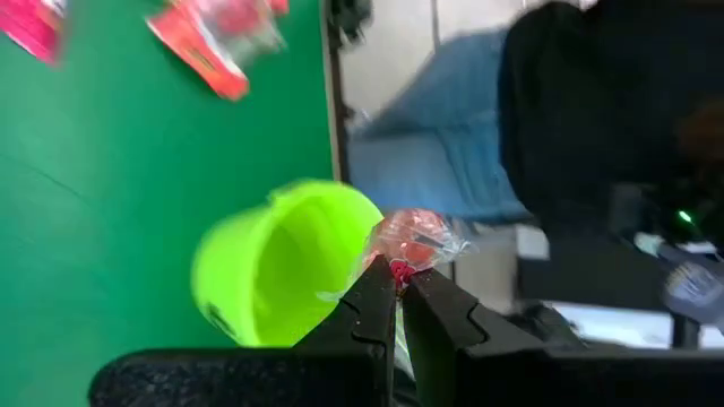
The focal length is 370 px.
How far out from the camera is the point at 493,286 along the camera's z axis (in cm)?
243.9

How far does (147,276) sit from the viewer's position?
0.278 m

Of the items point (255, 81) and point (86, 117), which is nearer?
point (86, 117)

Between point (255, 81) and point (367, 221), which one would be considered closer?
point (367, 221)

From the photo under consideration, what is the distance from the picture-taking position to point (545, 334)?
492mm

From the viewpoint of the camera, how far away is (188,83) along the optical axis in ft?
1.007

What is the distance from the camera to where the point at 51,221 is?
0.237m

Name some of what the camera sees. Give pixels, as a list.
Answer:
- clear wrapper (417, 240)

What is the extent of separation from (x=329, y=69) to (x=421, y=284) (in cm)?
39.3

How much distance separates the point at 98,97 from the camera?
260 mm

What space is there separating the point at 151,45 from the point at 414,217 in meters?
0.279

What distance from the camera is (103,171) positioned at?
260 millimetres

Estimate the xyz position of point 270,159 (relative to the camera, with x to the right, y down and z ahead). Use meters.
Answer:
(-0.094, -0.047, 0.365)

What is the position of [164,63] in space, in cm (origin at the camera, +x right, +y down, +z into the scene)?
(-16.2, -11.6, 29.4)

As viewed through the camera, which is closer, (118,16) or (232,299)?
(232,299)

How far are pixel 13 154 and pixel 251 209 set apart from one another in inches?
6.62

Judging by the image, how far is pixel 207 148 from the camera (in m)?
0.317

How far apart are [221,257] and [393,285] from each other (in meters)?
0.214
